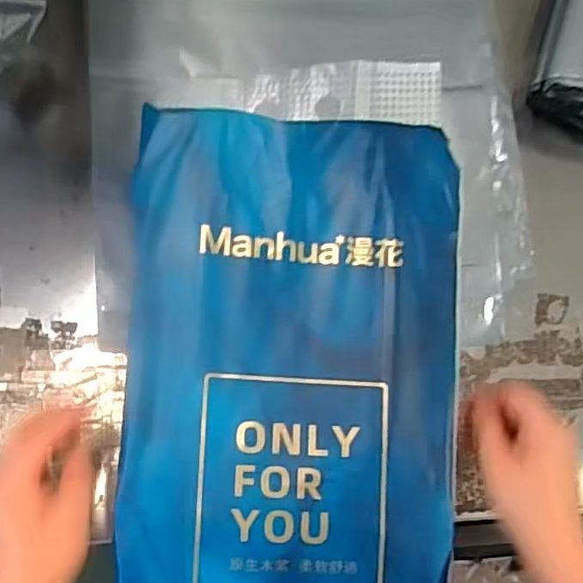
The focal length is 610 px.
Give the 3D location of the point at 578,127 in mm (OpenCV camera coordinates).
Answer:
(255, -140, 610)

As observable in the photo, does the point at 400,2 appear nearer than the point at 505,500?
No

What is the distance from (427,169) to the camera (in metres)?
0.452

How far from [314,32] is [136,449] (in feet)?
1.382

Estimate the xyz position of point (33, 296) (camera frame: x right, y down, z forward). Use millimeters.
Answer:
(-217, 8, 501)

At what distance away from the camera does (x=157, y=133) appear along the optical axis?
1.415ft

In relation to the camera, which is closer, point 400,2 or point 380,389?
point 380,389

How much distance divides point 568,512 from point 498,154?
325 millimetres

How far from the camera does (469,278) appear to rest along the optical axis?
1.844 ft

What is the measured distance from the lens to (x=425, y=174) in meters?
0.451

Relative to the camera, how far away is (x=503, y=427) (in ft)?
1.435

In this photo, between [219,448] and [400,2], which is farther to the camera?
[400,2]

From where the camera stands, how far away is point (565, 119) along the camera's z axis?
2.008 ft

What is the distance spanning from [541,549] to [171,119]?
0.374 metres

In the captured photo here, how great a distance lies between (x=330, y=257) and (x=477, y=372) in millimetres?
203

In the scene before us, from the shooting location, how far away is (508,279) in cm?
57.2

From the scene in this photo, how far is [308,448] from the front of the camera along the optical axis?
0.394 meters

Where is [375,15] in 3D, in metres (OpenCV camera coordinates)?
(0.073, -0.245, 0.620)

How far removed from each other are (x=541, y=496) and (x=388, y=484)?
0.098m

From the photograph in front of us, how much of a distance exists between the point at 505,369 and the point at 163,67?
396 mm

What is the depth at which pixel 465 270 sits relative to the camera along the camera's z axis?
1.853 ft
